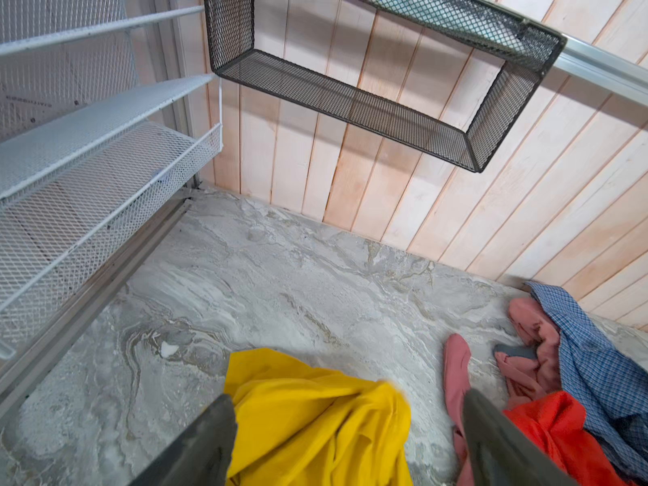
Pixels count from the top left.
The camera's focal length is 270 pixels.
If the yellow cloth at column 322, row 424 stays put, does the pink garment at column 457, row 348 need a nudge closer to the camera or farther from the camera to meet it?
Closer

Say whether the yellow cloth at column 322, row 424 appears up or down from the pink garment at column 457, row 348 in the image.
Down

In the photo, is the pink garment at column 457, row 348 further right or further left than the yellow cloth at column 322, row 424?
Right

